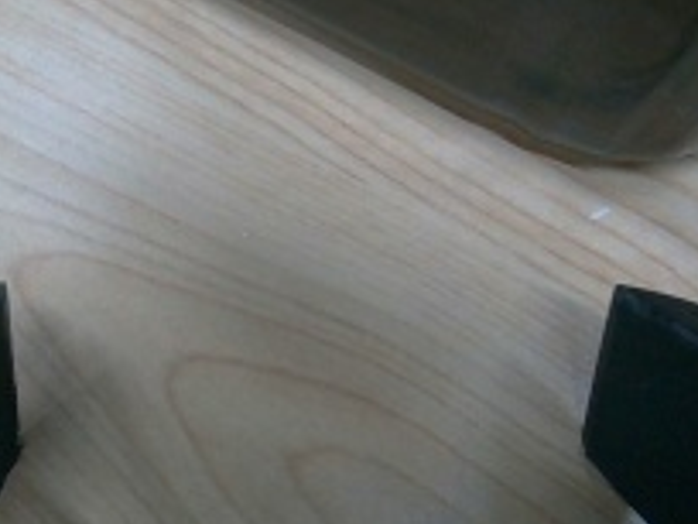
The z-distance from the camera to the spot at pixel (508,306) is 11.6 cm.
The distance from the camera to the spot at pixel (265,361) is 10.6 cm.
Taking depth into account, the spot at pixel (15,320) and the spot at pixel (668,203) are 10.5 cm apart.
